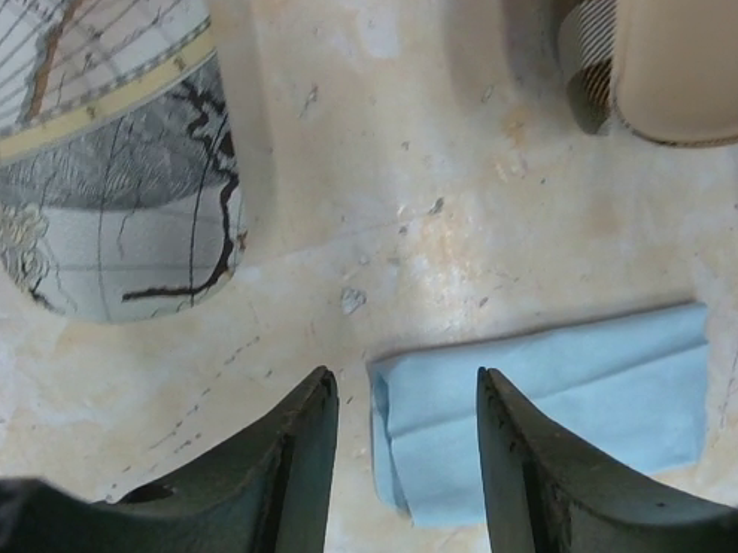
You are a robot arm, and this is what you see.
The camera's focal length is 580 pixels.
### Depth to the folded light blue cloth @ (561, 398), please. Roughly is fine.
21 cm

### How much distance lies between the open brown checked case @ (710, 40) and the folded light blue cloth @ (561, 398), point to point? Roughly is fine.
13 cm

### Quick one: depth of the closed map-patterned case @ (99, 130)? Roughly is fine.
14 cm

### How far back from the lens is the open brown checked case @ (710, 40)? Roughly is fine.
19 cm

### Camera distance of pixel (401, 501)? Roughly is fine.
20 cm

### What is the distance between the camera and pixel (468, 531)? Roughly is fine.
21 cm

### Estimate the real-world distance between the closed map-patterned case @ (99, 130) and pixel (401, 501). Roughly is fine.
15 cm

